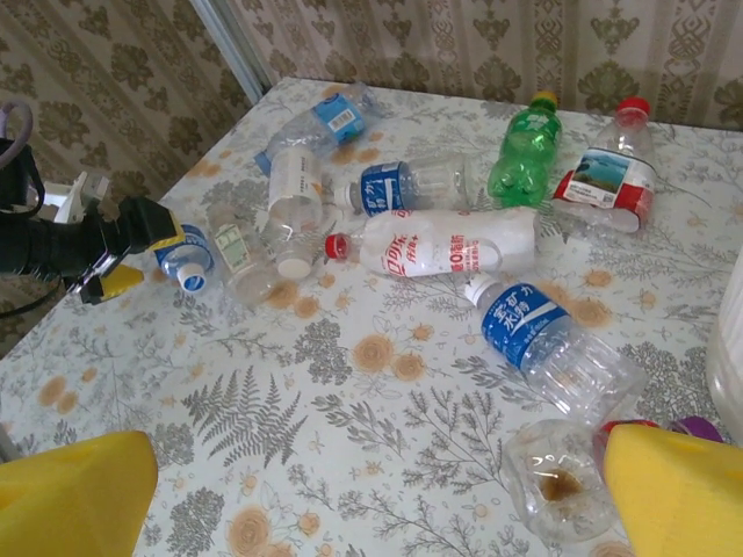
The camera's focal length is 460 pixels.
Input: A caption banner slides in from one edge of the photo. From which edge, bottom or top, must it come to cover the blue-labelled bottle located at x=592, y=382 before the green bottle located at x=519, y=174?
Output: bottom
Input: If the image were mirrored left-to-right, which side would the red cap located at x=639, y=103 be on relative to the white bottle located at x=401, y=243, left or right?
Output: left
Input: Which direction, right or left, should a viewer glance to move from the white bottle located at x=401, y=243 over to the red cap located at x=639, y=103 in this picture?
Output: right
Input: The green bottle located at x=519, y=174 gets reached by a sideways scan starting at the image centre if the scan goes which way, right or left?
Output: right
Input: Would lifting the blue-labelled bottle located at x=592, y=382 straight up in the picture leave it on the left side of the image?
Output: no
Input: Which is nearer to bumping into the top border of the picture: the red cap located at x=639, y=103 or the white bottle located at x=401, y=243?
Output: the red cap
